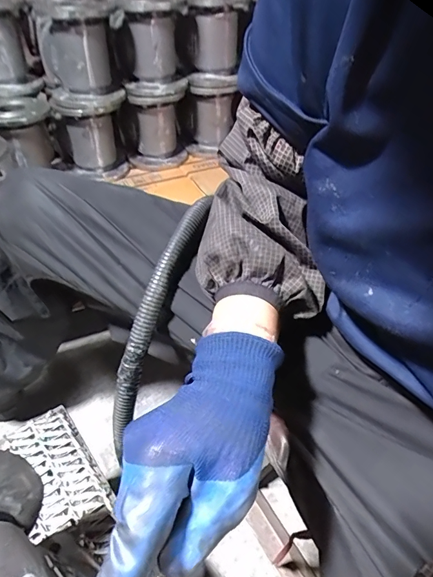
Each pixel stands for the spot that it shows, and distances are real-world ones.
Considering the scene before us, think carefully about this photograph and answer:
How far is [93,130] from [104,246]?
2.419ft

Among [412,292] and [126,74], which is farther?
[126,74]

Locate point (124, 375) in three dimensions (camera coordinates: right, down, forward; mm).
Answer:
(-86, 81, 373)

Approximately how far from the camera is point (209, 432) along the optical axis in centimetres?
21.9

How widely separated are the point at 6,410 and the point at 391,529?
2.147ft

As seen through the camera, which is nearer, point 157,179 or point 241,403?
point 241,403

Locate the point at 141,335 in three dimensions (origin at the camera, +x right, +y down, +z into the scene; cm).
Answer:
(-6.9, 4.3, 36.8)

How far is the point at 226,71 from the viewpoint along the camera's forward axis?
1113 millimetres

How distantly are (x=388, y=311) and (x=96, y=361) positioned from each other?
2.254 feet

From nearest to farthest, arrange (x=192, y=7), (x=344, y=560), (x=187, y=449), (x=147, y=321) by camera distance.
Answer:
(x=187, y=449) → (x=344, y=560) → (x=147, y=321) → (x=192, y=7)

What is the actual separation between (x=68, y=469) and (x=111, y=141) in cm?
91.6

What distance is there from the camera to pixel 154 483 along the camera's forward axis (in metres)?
0.204

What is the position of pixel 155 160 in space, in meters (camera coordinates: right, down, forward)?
(-0.177, -0.373, 1.188)

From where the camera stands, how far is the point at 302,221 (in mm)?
316

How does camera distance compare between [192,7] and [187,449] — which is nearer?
[187,449]

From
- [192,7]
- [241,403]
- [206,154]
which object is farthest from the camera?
[206,154]

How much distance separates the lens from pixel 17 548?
0.263m

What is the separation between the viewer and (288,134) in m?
0.289

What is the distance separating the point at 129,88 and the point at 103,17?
0.171 m

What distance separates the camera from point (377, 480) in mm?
273

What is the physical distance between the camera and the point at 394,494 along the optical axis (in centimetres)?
26.5

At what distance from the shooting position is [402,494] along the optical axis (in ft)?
0.864

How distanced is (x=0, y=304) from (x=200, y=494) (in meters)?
0.383
